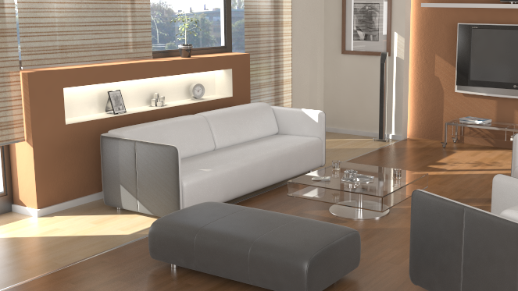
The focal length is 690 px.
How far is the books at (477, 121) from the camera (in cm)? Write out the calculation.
Edge pixels: (459, 121), (491, 122)
Physical size ≈ 40.2 cm
Size in pixels = √((491 − 459)² + (122 − 121)²) = 32 px
Distance from the camera = focal length × physical size / size in pixels = 690 × 40.2 / 32 = 866.8 cm
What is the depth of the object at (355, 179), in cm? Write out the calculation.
Edge pixels: (342, 177), (373, 181)
Physical size ≈ 27.1 cm
Size in pixels = √((373 − 342)² + (181 − 177)²) = 31 px
Distance from the camera = focal length × physical size / size in pixels = 690 × 27.1 / 31 = 603.2 cm
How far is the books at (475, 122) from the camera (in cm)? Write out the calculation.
Edge pixels: (459, 121), (491, 122)
Physical size ≈ 39.7 cm
Size in pixels = √((491 − 459)² + (122 − 121)²) = 32 px
Distance from the camera = focal length × physical size / size in pixels = 690 × 39.7 / 32 = 856.0 cm
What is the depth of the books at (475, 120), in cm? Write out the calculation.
Edge pixels: (459, 118), (491, 122)
Physical size ≈ 40.4 cm
Size in pixels = √((491 − 459)² + (122 − 118)²) = 32 px
Distance from the camera = focal length × physical size / size in pixels = 690 × 40.4 / 32 = 871.1 cm
